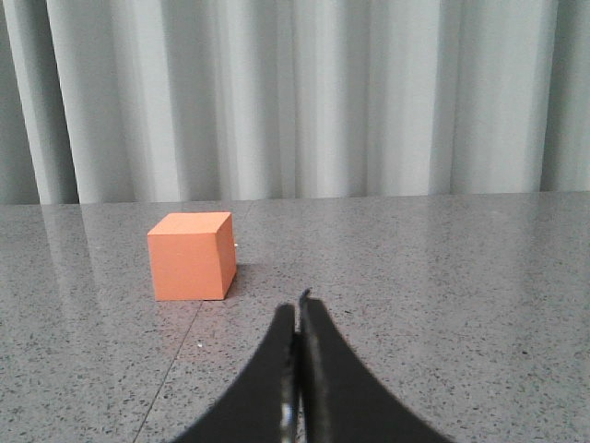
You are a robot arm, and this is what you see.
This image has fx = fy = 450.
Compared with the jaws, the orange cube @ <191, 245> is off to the left.
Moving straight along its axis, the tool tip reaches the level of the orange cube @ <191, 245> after 249 millimetres.
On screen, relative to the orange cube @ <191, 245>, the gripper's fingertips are lower.
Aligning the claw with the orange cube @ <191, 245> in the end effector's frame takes 90 millimetres left and 90 millimetres down.
